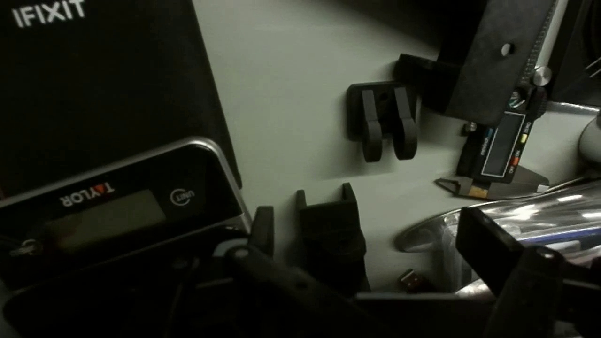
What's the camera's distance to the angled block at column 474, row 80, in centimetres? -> Roughly 17 centimetres.
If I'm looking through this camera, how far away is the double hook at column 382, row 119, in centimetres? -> Roughly 20 centimetres.
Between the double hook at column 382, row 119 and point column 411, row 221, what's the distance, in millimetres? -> Roughly 83 millimetres.
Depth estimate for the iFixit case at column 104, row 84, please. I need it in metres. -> Roughly 0.18 metres.
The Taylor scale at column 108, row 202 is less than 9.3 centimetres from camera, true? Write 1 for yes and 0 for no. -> 0
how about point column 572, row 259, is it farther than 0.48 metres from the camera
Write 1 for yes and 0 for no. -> 0
